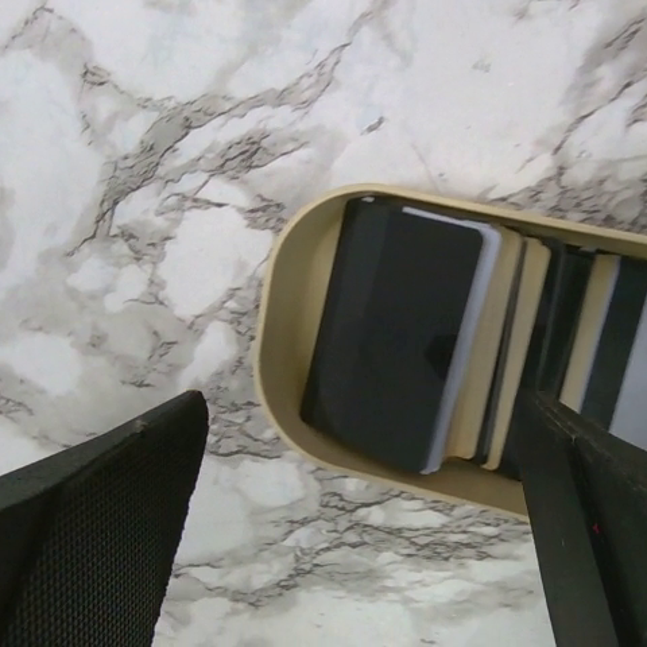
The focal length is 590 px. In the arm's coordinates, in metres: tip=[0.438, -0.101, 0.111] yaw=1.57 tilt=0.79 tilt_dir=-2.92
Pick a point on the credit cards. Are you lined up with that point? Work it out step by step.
Credit cards: pixel (405, 344)
Spot straight below the gripper: (398, 369)
Gap right in the picture ≈ 0.002 m
Gap up in the picture ≈ 0.009 m
Picture right, in the arm's axes = (cos(yaw), sin(yaw)) = (cos(1.57), sin(1.57)) = (0.001, 1.000)
Picture up, in the arm's axes = (-sin(yaw), cos(yaw)) = (-1.000, 0.001)
Move = gap right × picture right + gap up × picture up = 0.002 × (0.001, 1.000) + 0.009 × (-1.000, 0.001) = (-0.009, 0.002) m
Goal = tip + move = (0.438, -0.101) + (-0.009, 0.002) = (0.429, -0.099) m
Length of the move = √((-0.009)² + 0.002²) = 0.009 m
Lined up (within 0.02 m)? 0.009 < 0.02, so yes
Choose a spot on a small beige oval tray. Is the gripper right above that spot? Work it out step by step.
Small beige oval tray: pixel (276, 337)
Spot straight below the gripper: (398, 369)
Gap right in the picture ≈ -0.046 m
Gap up in the picture ≈ 0.009 m
Picture right, in the arm's axes = (cos(yaw), sin(yaw)) = (cos(1.57), sin(1.57)) = (0.001, 1.000)
Picture up, in the arm's axes = (-sin(yaw), cos(yaw)) = (-1.000, 0.001)
Move = gap right × picture right + gap up × picture up = -0.046 × (0.001, 1.000) + 0.009 × (-1.000, 0.001) = (-0.009, -0.046) m
Goal = tip + move = (0.438, -0.101) + (-0.009, -0.046) = (0.429, -0.147) m
Length of the move = √((-0.009)² + (-0.046)²) = 0.047 m
Lined up (within 0.02 m)? 0.047 ≥ 0.02, so no
